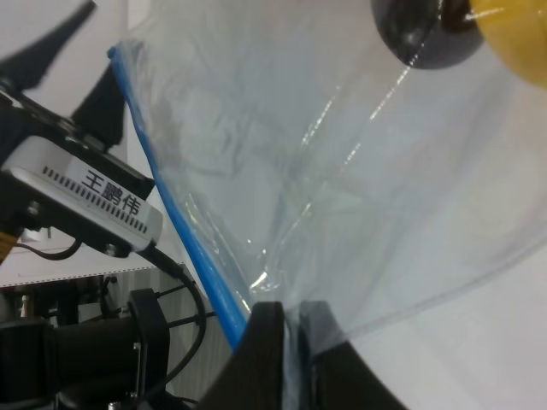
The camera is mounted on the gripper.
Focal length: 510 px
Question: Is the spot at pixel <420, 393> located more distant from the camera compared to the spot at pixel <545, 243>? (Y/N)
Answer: Y

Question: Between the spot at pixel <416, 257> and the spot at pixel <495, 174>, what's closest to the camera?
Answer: the spot at pixel <495, 174>

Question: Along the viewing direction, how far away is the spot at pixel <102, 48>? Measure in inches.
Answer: about 33.9 inches

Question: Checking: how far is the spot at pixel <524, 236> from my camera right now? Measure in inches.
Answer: about 8.3 inches

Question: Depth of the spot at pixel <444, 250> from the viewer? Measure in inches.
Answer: about 9.9 inches

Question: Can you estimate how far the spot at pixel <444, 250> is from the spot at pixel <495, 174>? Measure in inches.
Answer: about 1.8 inches

